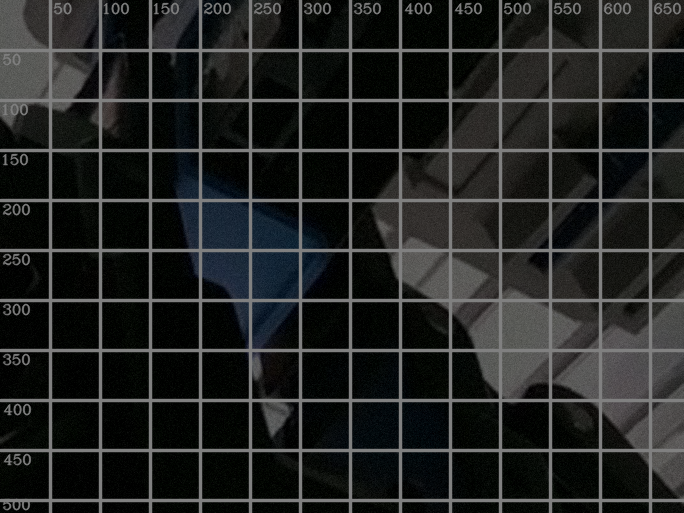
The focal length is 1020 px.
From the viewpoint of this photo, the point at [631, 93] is 29.6 cm away.
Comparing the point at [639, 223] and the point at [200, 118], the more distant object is the point at [639, 223].
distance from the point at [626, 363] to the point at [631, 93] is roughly 11.1 cm
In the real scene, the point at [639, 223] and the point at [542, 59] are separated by 6.6 cm, point to point.
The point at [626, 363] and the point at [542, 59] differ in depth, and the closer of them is the point at [542, 59].
